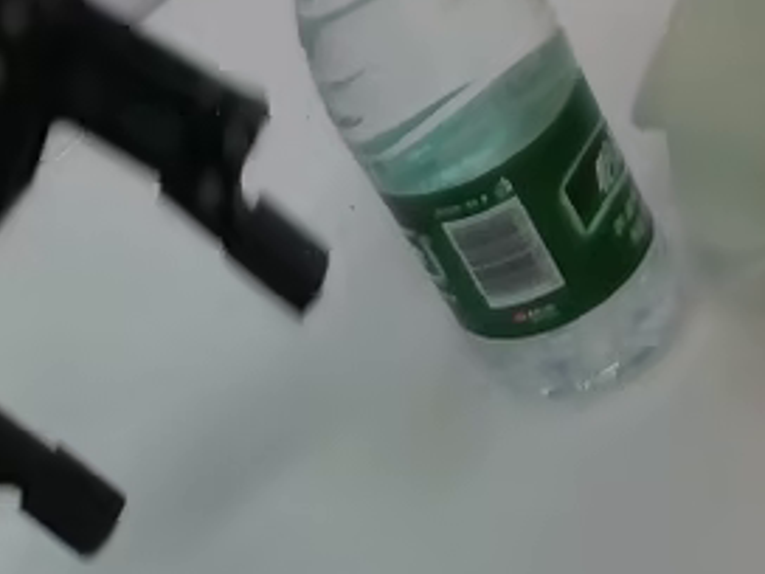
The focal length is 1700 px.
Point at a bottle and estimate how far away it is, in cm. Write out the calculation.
Pixel: (457, 97)
Edges: (371, 177), (580, 72)
Apparent size = √((580 − 371)² + (177 − 72)²) = 234 px
Physical size ≈ 5.7 cm
Depth = focal length × physical size / apparent size = 1700 × 5.7 / 234 = 41.4 cm
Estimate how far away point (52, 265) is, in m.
0.715
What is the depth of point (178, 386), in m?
0.598
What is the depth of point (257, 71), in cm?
73.0
